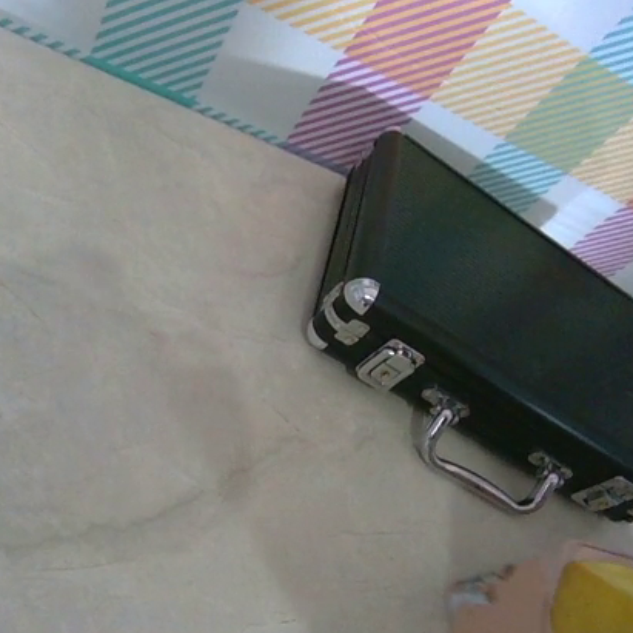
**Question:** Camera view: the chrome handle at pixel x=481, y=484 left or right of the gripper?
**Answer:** right

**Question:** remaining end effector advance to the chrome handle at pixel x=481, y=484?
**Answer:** 25.8 cm

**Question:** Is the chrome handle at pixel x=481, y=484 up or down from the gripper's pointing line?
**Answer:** down

